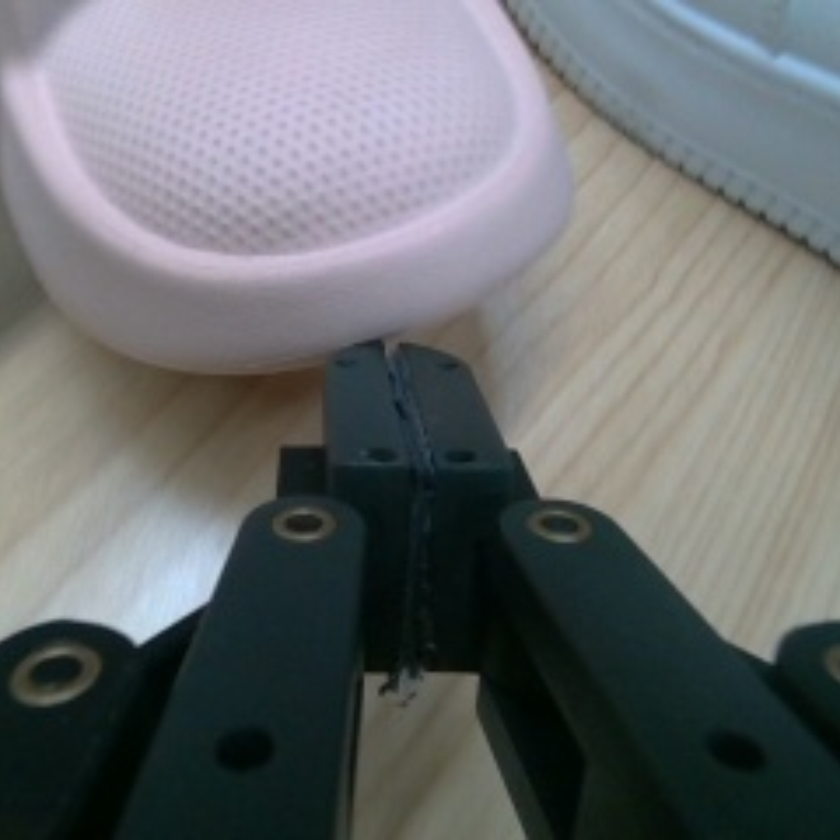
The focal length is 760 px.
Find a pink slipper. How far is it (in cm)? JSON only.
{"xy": [281, 159], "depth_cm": 10.1}
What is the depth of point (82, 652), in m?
0.059
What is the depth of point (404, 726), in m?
0.116
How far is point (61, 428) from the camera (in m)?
0.135
